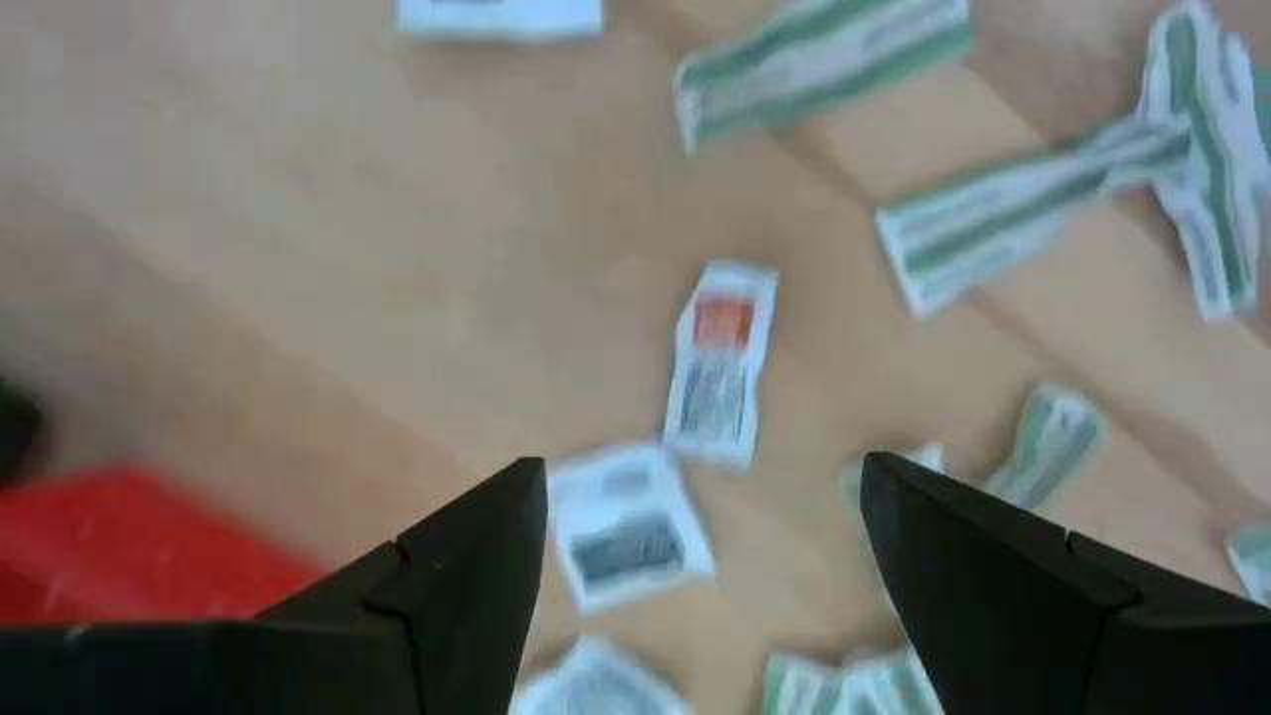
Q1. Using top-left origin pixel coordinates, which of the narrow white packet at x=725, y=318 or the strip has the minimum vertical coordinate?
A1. the strip

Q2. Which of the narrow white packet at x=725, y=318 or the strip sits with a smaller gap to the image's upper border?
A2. the strip

